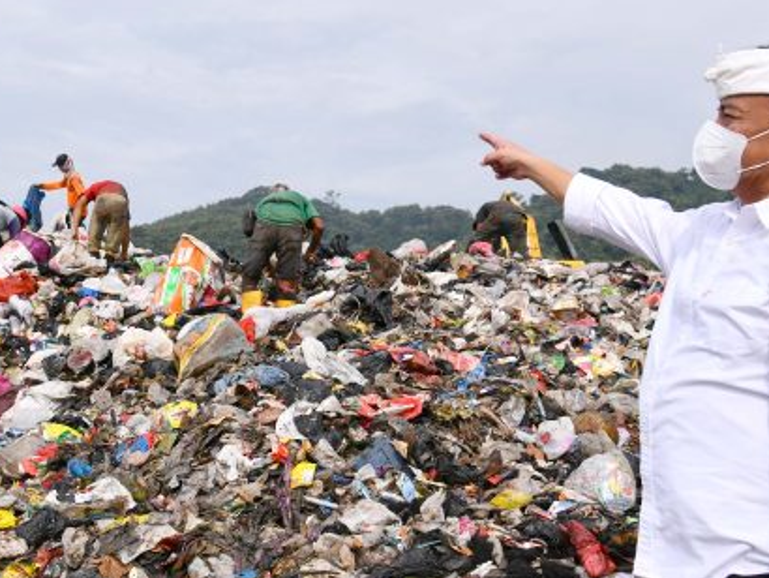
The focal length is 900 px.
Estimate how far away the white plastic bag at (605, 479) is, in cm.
408.2
